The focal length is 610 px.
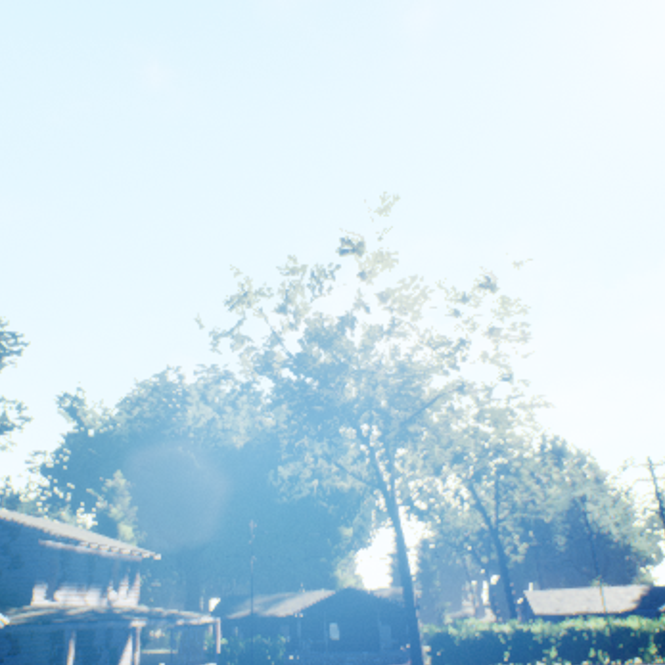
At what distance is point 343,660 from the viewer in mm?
53640

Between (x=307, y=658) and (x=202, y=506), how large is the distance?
78.9 feet

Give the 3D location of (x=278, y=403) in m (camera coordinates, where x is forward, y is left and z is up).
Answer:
(32.12, 2.93, -3.91)

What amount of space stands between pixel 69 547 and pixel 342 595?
33.4 m

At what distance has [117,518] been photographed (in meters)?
58.8

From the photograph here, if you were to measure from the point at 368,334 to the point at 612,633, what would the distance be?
3160cm

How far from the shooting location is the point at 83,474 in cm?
7496

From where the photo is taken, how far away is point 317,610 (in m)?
55.6

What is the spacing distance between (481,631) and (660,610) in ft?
62.0

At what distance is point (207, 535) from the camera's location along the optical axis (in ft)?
239

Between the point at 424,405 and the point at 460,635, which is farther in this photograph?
the point at 460,635

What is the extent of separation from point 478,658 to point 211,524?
123 feet

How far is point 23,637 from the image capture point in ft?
81.0

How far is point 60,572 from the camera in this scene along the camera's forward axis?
1095 inches

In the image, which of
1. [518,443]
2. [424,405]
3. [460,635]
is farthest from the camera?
[518,443]

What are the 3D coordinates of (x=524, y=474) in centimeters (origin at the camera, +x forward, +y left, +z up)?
(5863, -1809, -1384)

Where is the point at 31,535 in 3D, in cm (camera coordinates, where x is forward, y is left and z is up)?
(2691, 1383, -940)

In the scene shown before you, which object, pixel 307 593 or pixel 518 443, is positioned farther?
pixel 307 593

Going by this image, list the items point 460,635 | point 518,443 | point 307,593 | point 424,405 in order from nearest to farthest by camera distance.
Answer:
1. point 424,405
2. point 460,635
3. point 518,443
4. point 307,593

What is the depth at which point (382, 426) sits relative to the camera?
125ft

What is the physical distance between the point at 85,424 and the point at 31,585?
175ft

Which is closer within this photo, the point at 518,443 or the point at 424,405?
the point at 424,405

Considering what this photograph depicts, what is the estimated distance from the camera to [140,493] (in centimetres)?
7392
